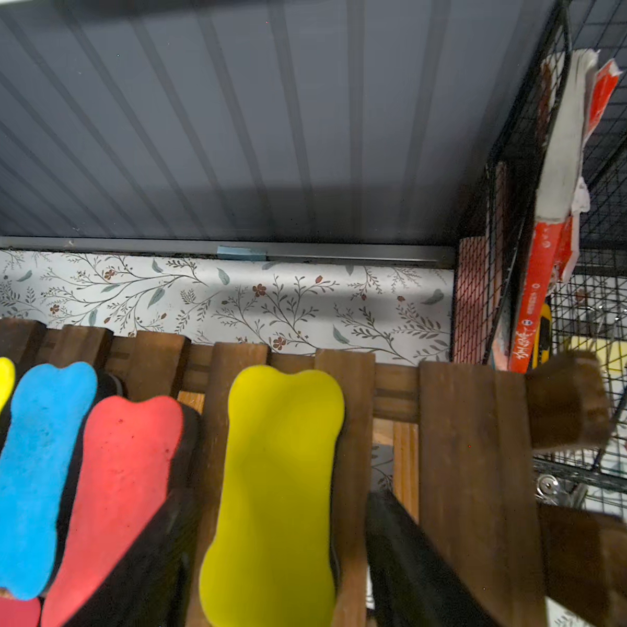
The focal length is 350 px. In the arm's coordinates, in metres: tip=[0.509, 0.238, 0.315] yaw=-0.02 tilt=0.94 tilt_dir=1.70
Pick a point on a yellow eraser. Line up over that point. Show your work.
Yellow eraser: at (275, 466)
Where the gripper would land: (290, 507)
Error right in the image ≈ -0.005 m
Error up in the image ≈ 0.010 m
Image right, in the arm's axes = (cos(yaw), sin(yaw)) = (cos(-0.02), sin(-0.02)) = (1.000, -0.020)
Image up, in the arm's axes = (-sin(yaw), cos(yaw)) = (0.020, 1.000)
Move = error right × image right + error up × image up = -0.005 × (1.000, -0.020) + 0.010 × (0.020, 1.000) = (-0.005, 0.010) m
New position = tip + move = (0.509, 0.238) + (-0.005, 0.010) = (0.504, 0.248) m
Length of the move = √((-0.005)² + 0.010²) = 0.011 m
Lined up before the move (within 0.02 m)? 0.011 < 0.02, so yes
